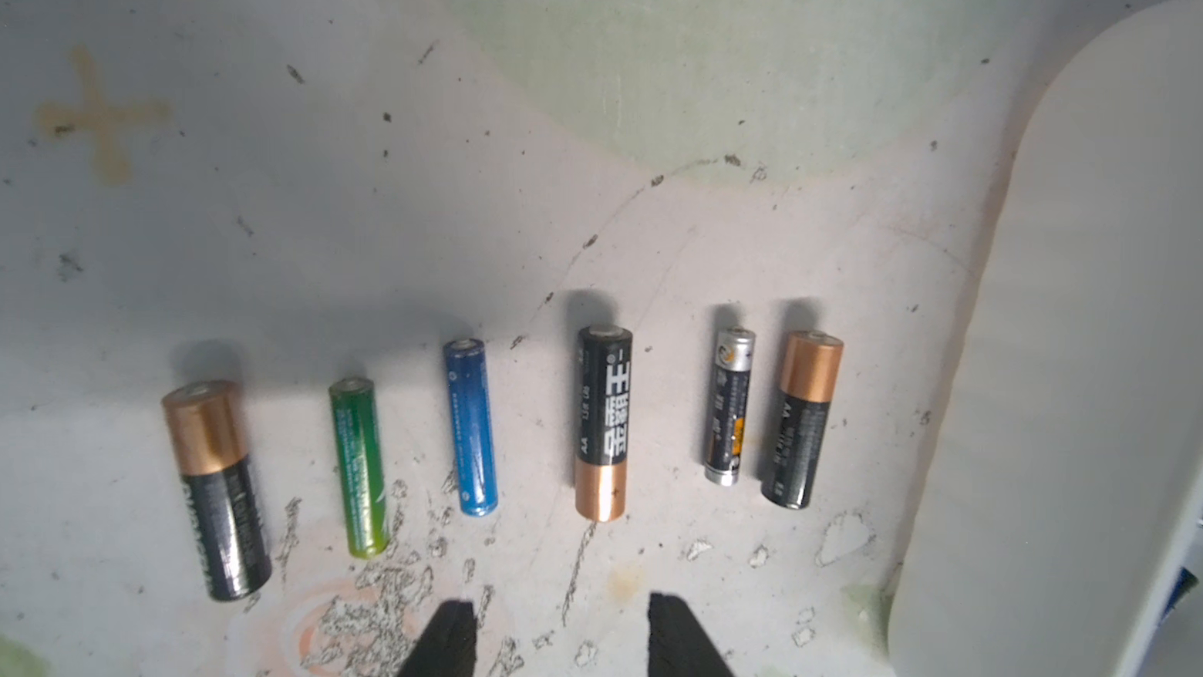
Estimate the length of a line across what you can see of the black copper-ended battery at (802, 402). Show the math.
Actual size ≈ 5.0 cm
Edges: (780, 505), (818, 331)
Apparent size = √((818 - 780)² + (505 - 331)²) = 178 px
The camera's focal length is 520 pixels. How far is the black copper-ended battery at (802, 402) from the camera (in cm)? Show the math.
Depth = focal length × actual size / apparent size = 520 × 5.0 / 178 = 14.6 cm
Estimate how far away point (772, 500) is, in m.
0.155
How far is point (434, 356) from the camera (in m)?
0.134
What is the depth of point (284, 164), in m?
0.116
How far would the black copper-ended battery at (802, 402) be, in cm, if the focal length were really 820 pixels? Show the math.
Depth = focal length × actual size / apparent size = 820 × 5.0 / 178 = 23.0 cm
